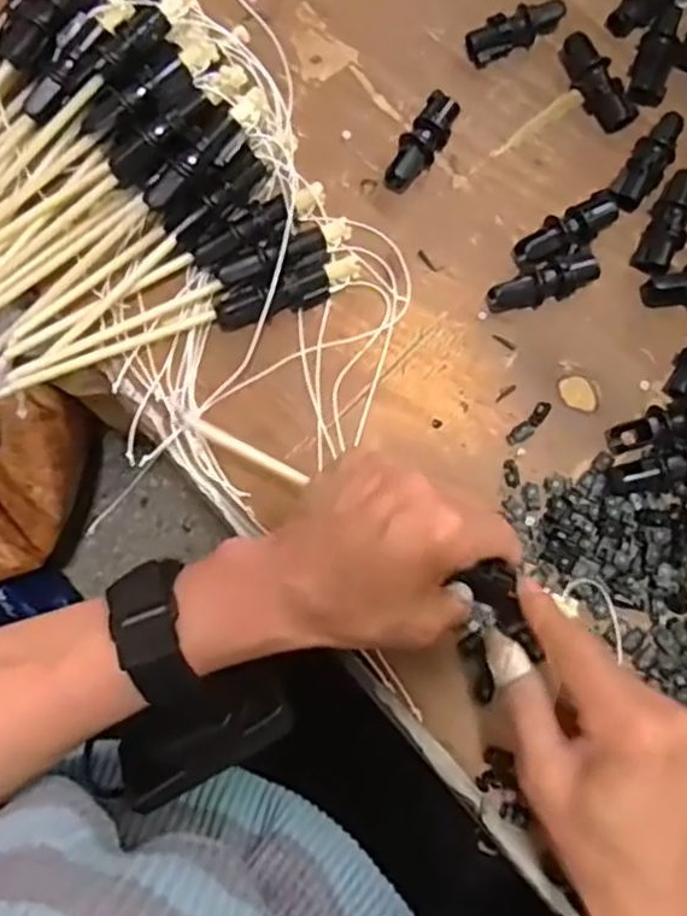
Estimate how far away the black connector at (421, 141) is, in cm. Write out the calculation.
Edge pixels: (453, 99), (387, 189)
Real span ≈ 6.9 cm
Span in the image = sqrt((453 - 387)^2 + (189 - 99)^2) = 112 px
Focal length ≈ 760 px
Depth = focal length * real span / span in the image = 760 * 6.9 / 112 = 46.8 cm
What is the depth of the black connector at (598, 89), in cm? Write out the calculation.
Edge pixels: (569, 35), (621, 129)
Real span ≈ 7.0 cm
Span in the image = sqrt((621 - 569)^2 + (129 - 35)^2) = 107 px
Depth = focal length * real span / span in the image = 760 * 7.0 / 107 = 49.7 cm
